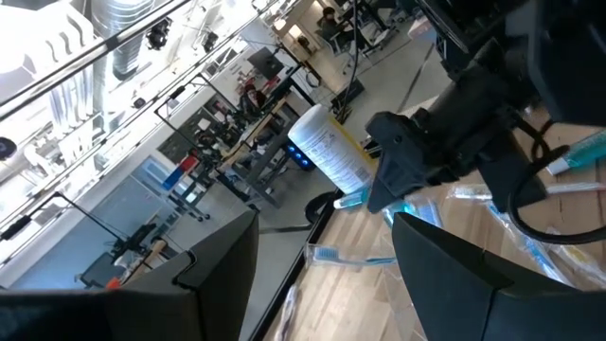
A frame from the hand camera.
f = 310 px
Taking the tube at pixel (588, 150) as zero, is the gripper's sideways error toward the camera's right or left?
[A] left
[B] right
A
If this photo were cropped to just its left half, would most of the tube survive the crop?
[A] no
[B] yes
A
